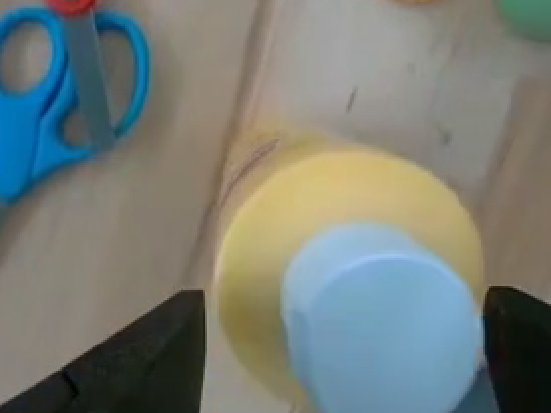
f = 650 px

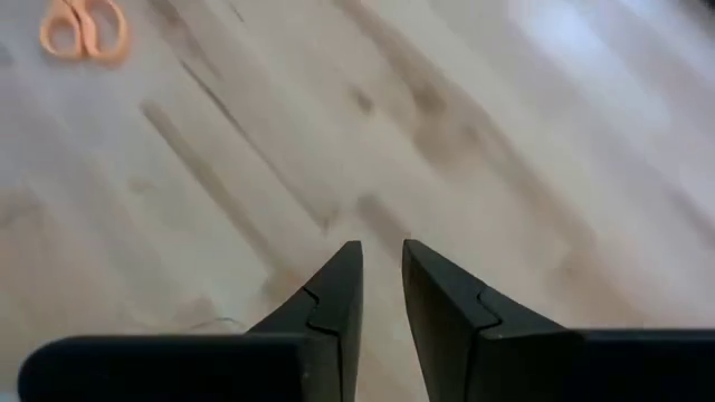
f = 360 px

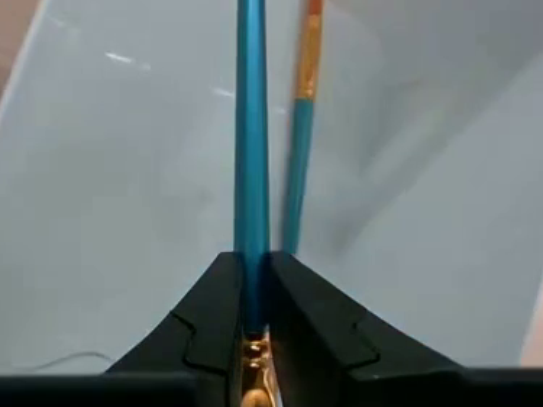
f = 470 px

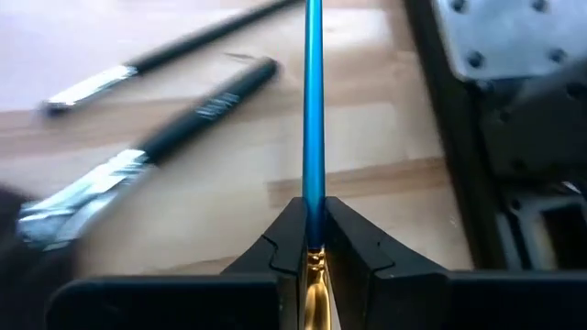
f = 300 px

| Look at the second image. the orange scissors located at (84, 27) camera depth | 10.2 inches. |
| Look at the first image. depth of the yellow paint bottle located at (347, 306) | 3.4 inches. |
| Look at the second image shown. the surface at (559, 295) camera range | 9.9 inches. |
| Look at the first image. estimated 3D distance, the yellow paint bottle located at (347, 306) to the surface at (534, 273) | 7.9 inches. |
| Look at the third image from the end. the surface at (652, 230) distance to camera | 10.4 inches. |
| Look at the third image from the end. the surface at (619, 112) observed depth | 10.9 inches. |
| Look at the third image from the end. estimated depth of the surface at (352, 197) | 10.1 inches. |
